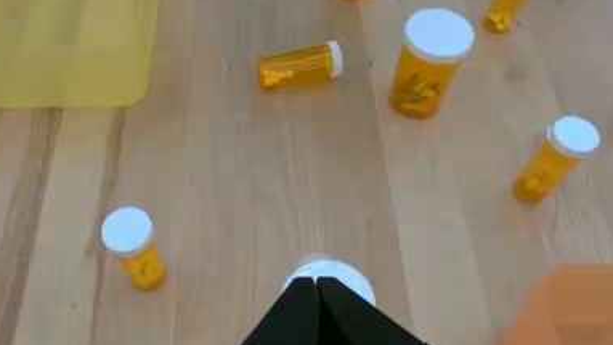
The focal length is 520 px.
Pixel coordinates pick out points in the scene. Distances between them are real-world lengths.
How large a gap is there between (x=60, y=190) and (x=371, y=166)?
0.700ft

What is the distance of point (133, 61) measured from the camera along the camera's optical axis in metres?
0.35

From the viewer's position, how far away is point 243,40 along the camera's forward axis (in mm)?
429

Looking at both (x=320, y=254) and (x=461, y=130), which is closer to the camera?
(x=320, y=254)

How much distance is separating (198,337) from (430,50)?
227mm

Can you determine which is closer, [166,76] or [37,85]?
[37,85]

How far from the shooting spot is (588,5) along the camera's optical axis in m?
0.48

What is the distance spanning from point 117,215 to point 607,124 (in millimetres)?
352

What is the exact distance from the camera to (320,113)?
39.2 cm

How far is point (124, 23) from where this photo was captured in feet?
1.41

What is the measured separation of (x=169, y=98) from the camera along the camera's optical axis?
39.0 cm

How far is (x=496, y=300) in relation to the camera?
31.8 cm

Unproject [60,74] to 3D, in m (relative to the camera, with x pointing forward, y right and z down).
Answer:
(0.345, -0.168, -0.067)

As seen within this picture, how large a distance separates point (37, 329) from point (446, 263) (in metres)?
0.25

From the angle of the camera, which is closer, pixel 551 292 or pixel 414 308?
pixel 551 292

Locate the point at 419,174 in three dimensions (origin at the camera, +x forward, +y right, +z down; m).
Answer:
(0.367, 0.077, 0.002)

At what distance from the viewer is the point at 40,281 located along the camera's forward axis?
30.2 centimetres

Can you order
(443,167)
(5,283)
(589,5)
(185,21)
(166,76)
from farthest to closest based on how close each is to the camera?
(589,5) > (185,21) > (166,76) > (443,167) > (5,283)

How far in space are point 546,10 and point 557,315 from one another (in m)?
0.28

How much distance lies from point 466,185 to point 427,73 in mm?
80

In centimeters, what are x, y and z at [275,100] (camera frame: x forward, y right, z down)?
(39.6, -2.5, -5.4)

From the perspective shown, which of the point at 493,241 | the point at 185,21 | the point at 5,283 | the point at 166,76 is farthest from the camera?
the point at 185,21

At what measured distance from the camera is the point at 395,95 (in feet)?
1.29
